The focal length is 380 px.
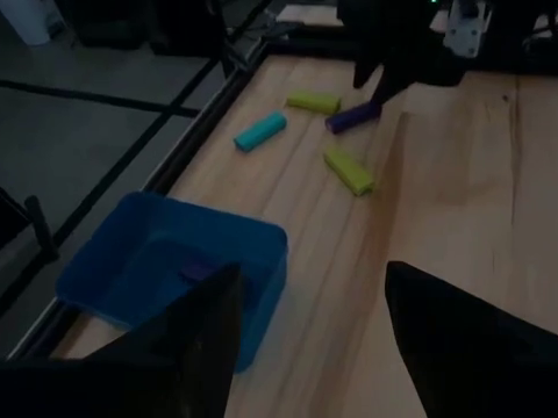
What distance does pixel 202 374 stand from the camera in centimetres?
6.9

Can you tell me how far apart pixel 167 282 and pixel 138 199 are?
92 mm

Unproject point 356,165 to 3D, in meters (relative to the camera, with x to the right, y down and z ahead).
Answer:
(0.091, -0.051, 0.443)

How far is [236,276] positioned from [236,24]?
2.811 meters

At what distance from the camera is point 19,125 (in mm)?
2215

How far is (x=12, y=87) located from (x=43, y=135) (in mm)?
738

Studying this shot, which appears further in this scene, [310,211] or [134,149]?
[134,149]

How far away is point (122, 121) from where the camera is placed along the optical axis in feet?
6.883

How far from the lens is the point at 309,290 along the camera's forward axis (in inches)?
14.36

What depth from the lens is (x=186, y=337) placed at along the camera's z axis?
0.209 ft

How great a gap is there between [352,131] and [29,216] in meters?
1.630

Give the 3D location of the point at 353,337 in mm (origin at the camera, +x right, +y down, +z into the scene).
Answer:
(66, 114, 331)

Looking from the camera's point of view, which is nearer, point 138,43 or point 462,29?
point 462,29

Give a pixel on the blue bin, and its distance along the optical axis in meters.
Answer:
(169, 273), 0.397 meters

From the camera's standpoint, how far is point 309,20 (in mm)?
705

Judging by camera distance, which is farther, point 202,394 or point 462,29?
point 462,29

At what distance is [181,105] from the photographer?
2.124 meters

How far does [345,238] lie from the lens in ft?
1.303
